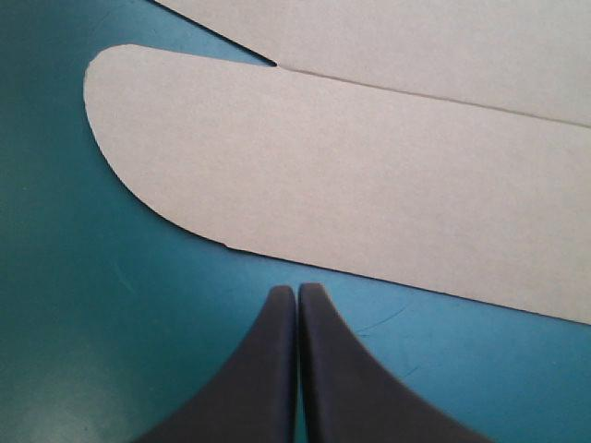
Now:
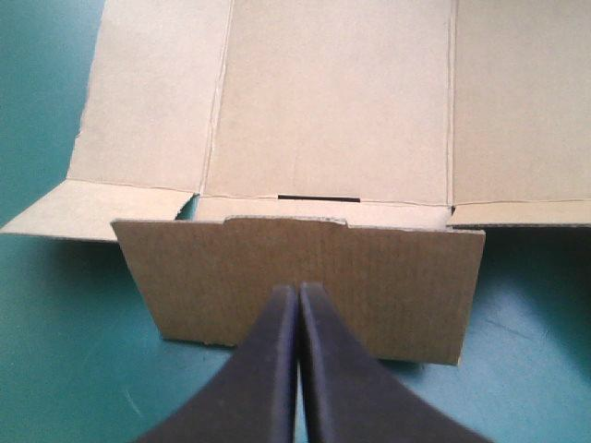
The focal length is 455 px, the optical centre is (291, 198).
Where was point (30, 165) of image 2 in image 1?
out of view
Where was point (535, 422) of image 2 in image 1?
out of view
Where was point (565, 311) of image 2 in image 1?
out of view
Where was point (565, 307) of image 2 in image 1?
out of view
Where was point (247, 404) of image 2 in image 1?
on the gripper
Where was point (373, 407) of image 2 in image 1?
on the gripper
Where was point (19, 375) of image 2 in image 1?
out of view
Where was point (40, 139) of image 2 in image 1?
out of view
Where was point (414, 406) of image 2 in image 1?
on the gripper
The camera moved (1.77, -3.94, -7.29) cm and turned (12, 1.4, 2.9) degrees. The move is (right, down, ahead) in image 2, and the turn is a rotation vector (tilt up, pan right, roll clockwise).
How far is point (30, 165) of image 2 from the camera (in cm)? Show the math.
Same point in image 1: out of view, so can't triangulate
Depth by eye ≈ 33.6 cm
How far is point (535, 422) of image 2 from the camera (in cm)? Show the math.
Same point in image 1: out of view, so can't triangulate
Depth by eye ≈ 27.4 cm
